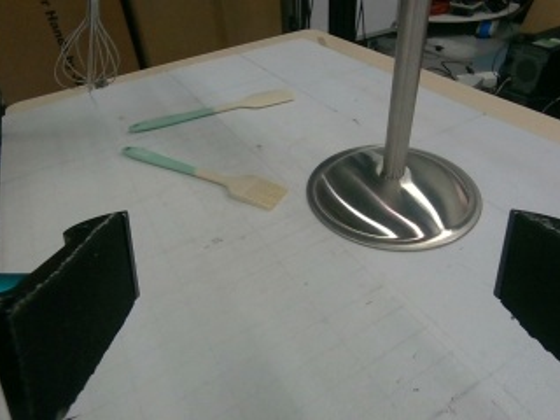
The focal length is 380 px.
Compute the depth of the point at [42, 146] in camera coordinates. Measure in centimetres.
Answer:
45.1 cm
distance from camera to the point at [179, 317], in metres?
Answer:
0.253 m
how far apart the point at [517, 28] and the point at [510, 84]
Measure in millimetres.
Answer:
1381 mm
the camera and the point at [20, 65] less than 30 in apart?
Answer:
no
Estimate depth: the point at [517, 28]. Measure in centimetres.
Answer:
249.4 cm
